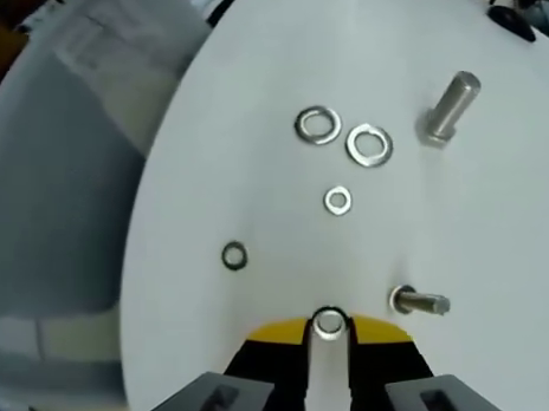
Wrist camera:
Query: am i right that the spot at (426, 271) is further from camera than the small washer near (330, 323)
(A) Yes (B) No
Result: A
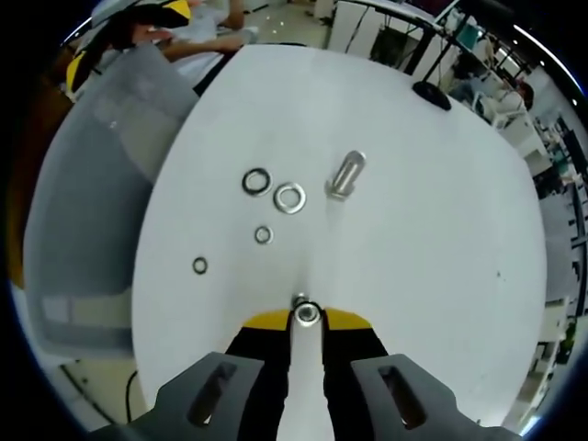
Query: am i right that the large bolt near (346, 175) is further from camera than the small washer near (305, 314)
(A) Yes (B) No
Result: A
